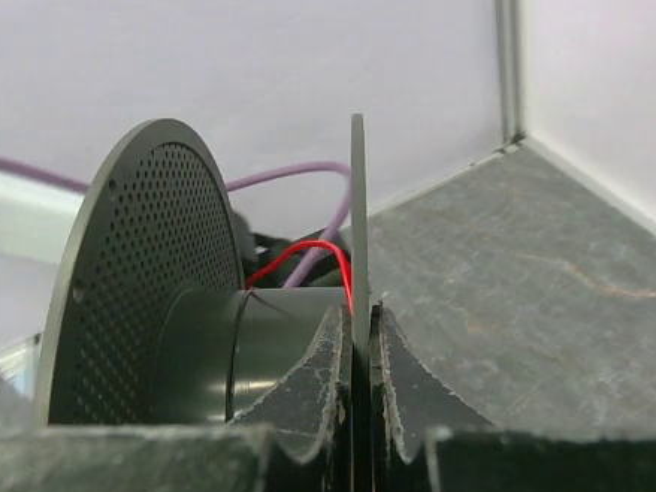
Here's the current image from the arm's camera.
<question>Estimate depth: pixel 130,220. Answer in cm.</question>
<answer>It's about 17 cm away.</answer>
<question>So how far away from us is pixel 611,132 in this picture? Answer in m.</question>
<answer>Approximately 0.75 m.</answer>
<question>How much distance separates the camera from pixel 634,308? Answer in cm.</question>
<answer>It's roughly 63 cm from the lens.</answer>
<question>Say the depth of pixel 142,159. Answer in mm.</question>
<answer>Roughly 171 mm from the viewpoint.</answer>
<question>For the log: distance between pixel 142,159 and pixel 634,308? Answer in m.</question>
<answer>approx 0.62 m</answer>
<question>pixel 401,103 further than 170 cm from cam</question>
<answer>No</answer>
